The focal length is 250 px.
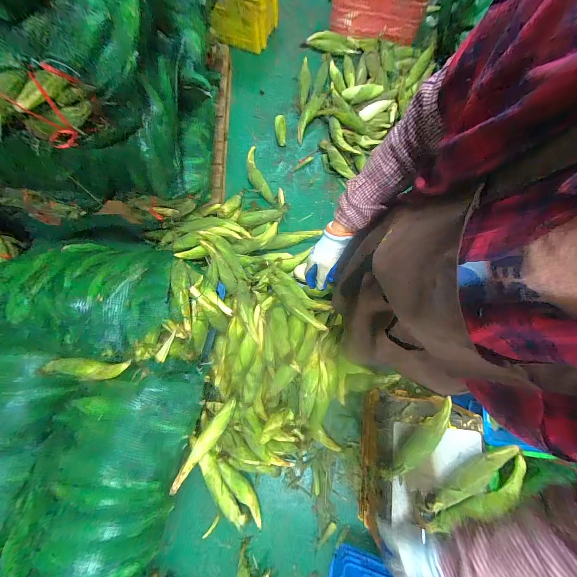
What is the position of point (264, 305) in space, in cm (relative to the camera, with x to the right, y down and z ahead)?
(-11.5, 8.1, 121.5)

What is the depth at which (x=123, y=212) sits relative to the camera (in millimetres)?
1378

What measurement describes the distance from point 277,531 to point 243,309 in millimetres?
1042

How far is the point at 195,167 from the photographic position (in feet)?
3.884

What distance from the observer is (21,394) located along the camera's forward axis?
98.3cm

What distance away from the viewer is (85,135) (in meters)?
0.800

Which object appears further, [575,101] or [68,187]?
[68,187]

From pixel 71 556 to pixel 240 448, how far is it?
1.984 ft

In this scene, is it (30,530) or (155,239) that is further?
(155,239)

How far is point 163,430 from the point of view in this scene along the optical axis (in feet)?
3.145

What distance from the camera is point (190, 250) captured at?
1248mm

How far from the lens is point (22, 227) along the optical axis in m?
1.377

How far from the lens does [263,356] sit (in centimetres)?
110.9

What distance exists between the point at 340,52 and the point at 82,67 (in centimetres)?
182.3

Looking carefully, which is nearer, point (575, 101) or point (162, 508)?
point (575, 101)

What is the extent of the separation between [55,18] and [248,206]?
3.058 ft

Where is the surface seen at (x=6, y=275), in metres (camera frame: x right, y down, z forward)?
(-1.305, -0.062, 1.174)

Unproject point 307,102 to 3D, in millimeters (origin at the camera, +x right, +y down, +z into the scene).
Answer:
(121, -1179, 1609)

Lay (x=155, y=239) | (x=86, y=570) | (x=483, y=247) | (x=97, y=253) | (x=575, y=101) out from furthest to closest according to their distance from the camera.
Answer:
(x=155, y=239)
(x=97, y=253)
(x=86, y=570)
(x=483, y=247)
(x=575, y=101)

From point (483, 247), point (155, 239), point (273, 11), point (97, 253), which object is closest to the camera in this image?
point (483, 247)

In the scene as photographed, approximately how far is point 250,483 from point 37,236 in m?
1.758

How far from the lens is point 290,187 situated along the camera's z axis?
1.557 meters

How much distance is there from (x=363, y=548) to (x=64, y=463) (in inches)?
48.98
